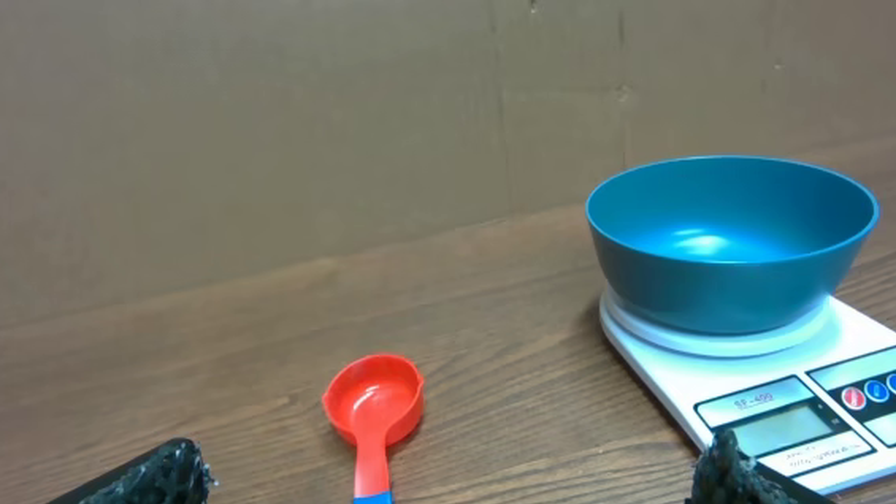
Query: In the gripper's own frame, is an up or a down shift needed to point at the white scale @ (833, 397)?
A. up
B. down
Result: B
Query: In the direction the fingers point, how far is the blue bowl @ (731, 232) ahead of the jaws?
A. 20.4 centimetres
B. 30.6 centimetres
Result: B
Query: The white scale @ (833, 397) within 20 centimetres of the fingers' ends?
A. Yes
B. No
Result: B
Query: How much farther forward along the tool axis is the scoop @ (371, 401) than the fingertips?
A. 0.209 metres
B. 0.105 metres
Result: A
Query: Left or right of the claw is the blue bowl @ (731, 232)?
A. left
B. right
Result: B
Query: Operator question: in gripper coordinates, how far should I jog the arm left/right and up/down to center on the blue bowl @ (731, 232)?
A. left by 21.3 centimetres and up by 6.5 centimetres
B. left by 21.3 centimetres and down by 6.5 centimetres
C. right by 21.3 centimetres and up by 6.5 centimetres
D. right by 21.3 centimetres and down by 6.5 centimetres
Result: D
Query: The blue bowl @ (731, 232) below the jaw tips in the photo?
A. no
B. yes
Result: A
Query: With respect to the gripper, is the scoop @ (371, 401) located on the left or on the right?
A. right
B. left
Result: B
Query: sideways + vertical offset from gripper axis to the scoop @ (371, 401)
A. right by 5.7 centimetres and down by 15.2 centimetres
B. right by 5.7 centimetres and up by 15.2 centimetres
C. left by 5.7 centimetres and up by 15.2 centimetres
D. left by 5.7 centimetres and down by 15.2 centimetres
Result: D
